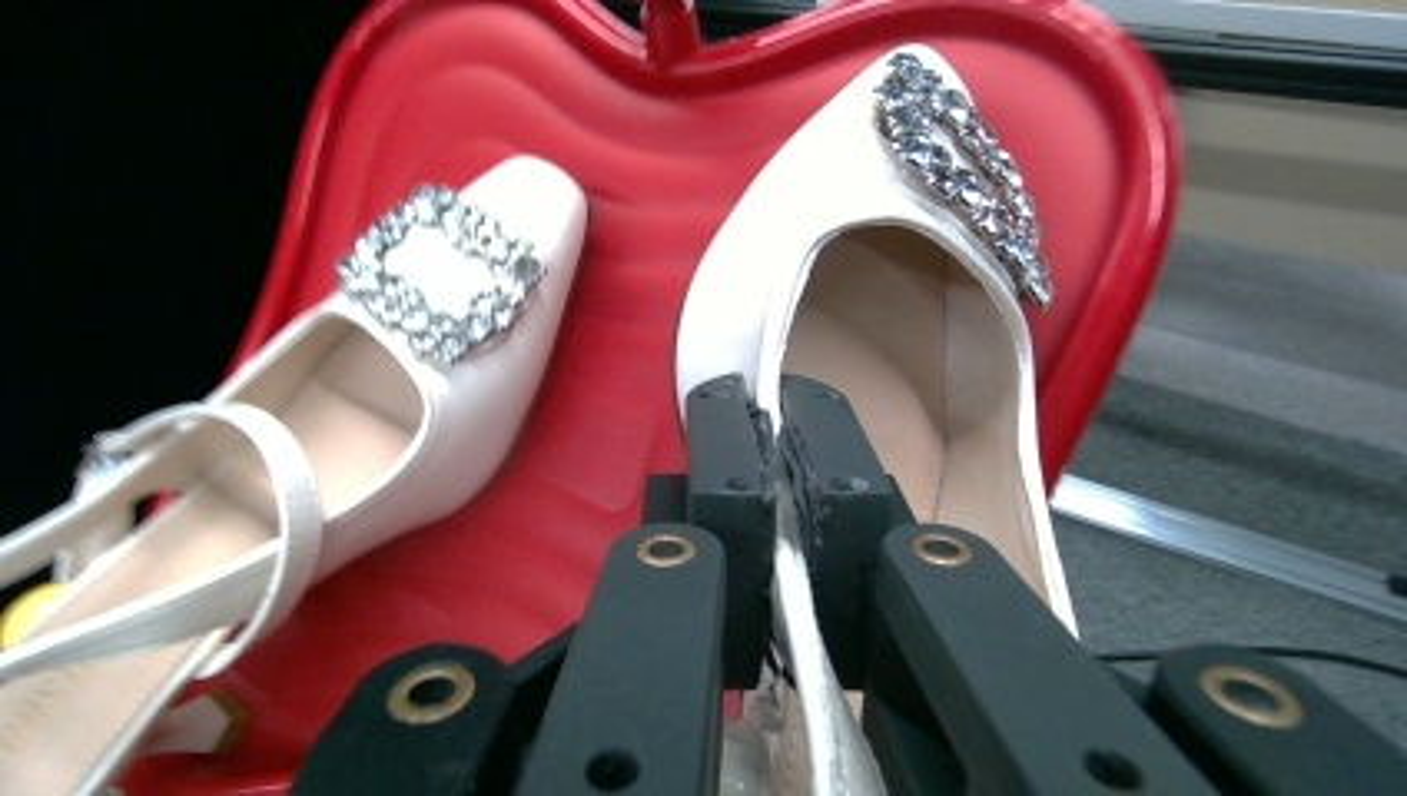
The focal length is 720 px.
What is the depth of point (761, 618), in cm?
8.4
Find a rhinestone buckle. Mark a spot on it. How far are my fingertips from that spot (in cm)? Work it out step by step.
Where the fingertips would meet: pixel (758, 452), depth ≈ 11.2 cm
Rhinestone buckle: pixel (443, 330), depth ≈ 18.8 cm
Ahead = object depth − fingertip depth = 18.8 − 11.2 = 7.6 cm
Right of the fingertips ≈ -7.6 cm
Down from the fingertips ≈ -2.6 cm
Straight-line distance = √(ahead² + right² + down²) = √(7.6² + (-7.6)² + (-2.6)²) = 11.1 cm
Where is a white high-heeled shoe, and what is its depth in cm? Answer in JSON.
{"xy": [350, 439], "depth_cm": 22.2}
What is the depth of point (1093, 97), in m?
0.185
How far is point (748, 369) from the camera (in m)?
0.127
